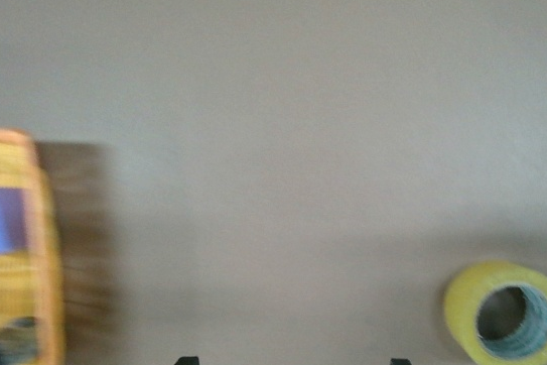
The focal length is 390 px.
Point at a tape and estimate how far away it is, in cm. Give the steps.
Pixel: (515, 353)
Opposite edges: (468, 353), (545, 276)
Size in the image = √((545 - 468)² + (353 - 276)²) = 109 px
Real size ≈ 10.4 cm
Distance = focal length · real size / size in the image = 390 · 10.4 / 109 = 37.2 cm
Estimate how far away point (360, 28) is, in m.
0.395
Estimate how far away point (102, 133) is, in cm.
40.7
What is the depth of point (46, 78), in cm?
40.2
